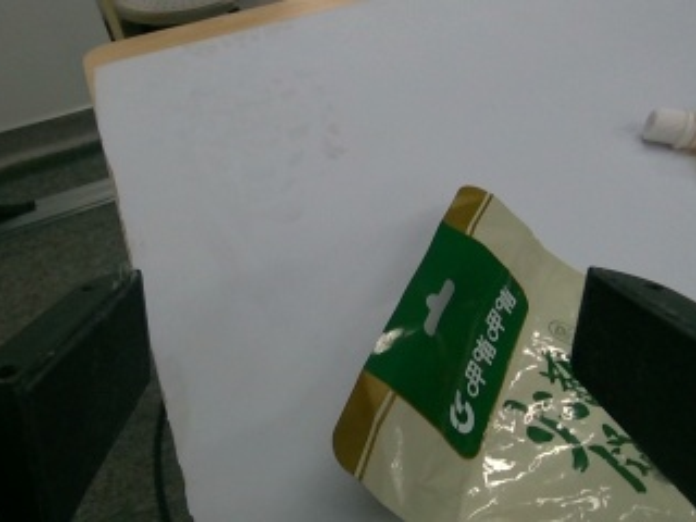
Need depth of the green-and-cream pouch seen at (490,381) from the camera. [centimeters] It's 17.2 centimeters away.
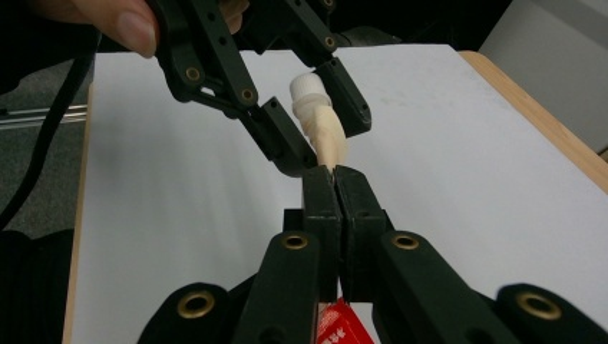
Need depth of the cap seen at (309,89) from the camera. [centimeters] It's 12.8 centimeters away.
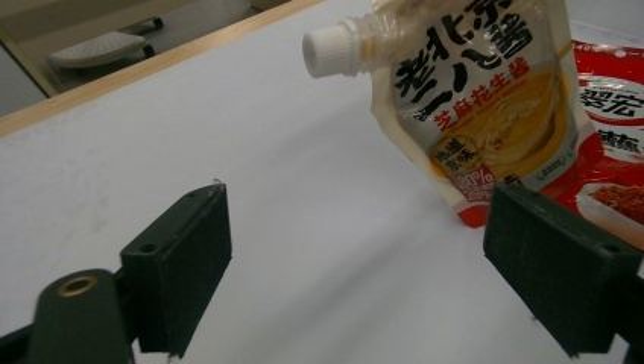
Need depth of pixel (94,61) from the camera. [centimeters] It's 151.7 centimeters away.
